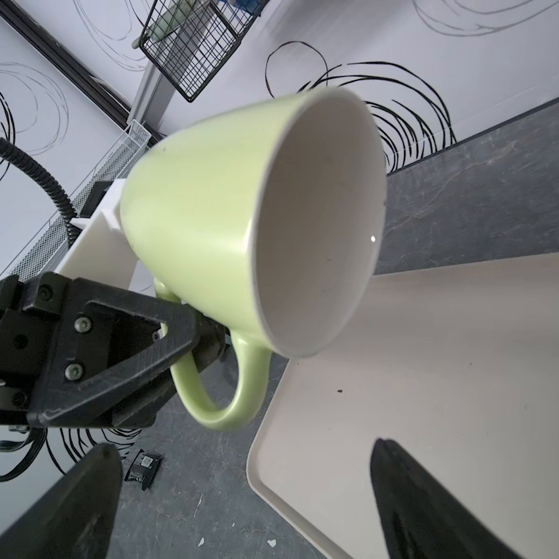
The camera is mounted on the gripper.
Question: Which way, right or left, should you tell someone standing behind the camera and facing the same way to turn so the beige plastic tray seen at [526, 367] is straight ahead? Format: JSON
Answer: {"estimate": "right"}

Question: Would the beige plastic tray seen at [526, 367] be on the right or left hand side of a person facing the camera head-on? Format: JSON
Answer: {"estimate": "left"}

